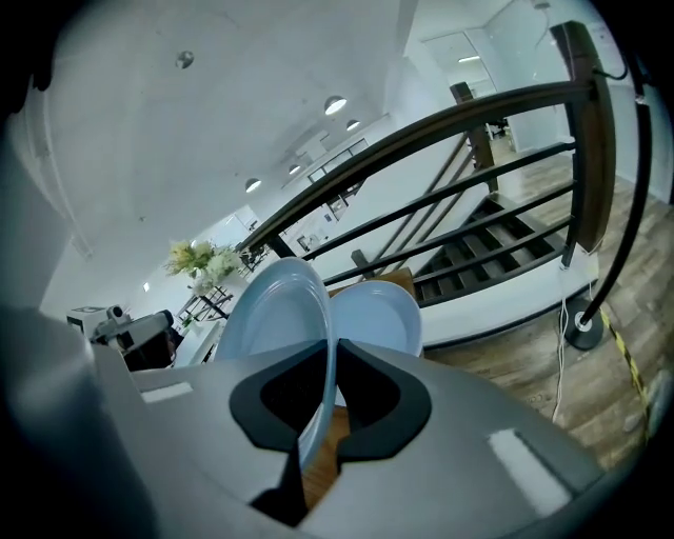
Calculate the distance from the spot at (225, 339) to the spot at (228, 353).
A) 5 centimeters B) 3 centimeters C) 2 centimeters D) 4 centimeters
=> C) 2 centimeters
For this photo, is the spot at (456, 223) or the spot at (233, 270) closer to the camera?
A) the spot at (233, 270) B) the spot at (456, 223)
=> A) the spot at (233, 270)
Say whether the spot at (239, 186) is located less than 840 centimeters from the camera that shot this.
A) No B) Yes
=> B) Yes
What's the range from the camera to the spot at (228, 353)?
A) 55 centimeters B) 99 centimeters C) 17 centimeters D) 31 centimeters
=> C) 17 centimeters
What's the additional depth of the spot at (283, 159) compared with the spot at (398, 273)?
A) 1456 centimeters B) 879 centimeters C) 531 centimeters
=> C) 531 centimeters
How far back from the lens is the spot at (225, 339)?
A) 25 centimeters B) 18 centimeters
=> B) 18 centimeters
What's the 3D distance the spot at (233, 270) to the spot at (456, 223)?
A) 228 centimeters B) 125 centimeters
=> A) 228 centimeters
